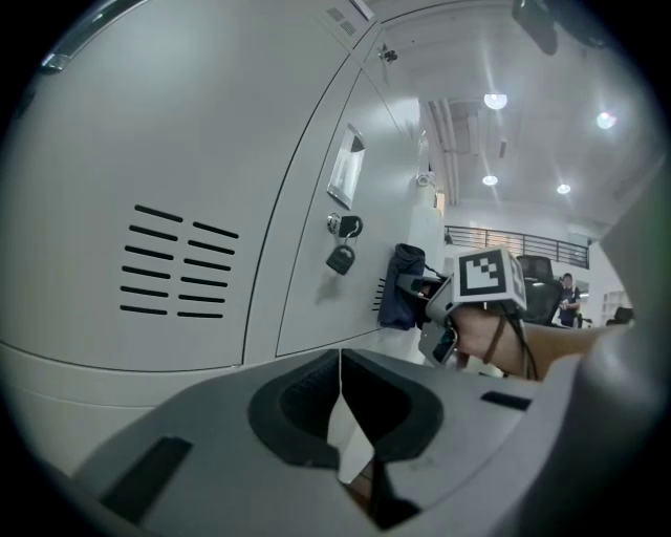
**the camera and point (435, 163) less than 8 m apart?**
Yep.

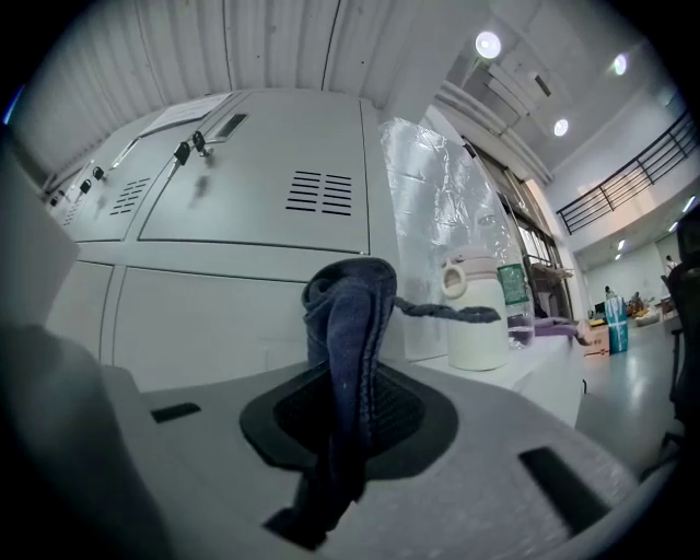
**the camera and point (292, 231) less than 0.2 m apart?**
Yep.

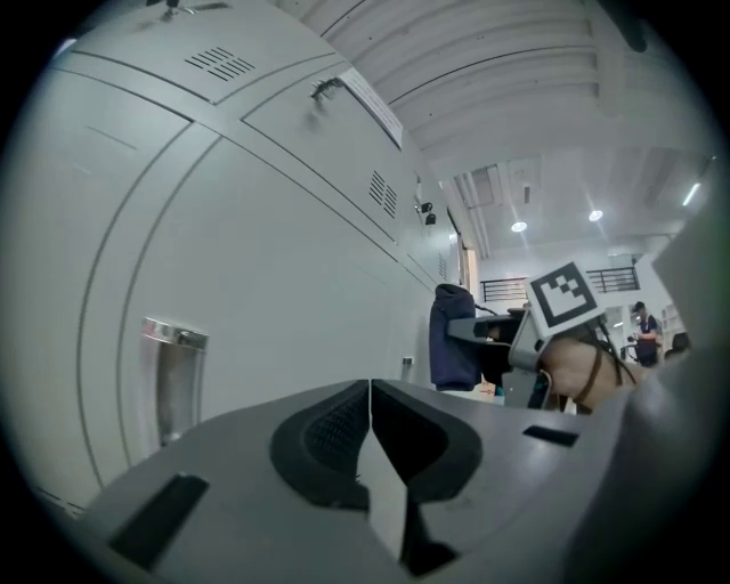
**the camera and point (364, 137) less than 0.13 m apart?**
Nope.

